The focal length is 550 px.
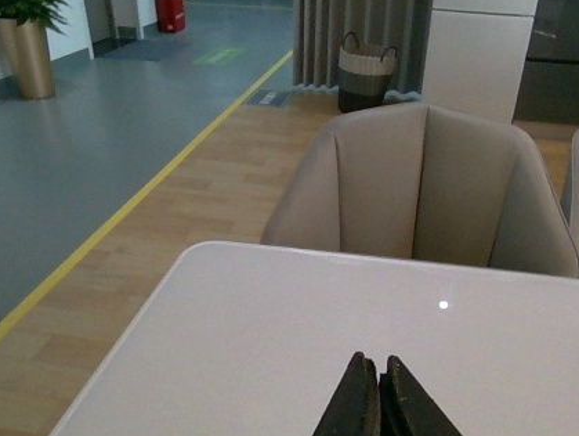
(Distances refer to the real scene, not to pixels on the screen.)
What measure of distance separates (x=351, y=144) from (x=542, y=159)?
0.953ft

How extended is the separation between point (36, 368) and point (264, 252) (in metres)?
1.148

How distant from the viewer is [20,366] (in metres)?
1.666

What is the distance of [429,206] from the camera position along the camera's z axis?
2.853ft

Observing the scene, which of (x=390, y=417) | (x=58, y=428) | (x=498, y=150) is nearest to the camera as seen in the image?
(x=390, y=417)

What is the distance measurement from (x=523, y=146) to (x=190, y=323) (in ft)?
1.787

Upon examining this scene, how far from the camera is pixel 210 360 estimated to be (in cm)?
61.7

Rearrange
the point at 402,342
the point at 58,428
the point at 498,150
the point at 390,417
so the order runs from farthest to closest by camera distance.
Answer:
the point at 498,150, the point at 402,342, the point at 58,428, the point at 390,417

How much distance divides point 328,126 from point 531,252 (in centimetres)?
36.8

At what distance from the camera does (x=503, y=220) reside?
32.84 inches

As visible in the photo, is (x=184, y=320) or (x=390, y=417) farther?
(x=184, y=320)

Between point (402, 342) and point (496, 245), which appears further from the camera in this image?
point (496, 245)

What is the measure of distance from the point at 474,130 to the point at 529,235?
7.04 inches

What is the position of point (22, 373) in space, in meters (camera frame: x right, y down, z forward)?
(-0.783, 0.456, 1.636)

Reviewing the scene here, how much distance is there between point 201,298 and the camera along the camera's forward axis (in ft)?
2.396

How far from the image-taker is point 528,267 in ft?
2.666

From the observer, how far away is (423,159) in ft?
2.810

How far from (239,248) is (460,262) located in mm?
356

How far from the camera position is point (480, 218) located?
848mm

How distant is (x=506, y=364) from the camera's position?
1.976ft

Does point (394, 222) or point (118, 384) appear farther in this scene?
point (394, 222)

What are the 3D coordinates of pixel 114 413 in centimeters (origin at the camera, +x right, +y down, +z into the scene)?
(-17.4, 19.4, 54.6)

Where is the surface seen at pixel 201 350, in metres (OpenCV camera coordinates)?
(-0.101, 0.153, 0.632)
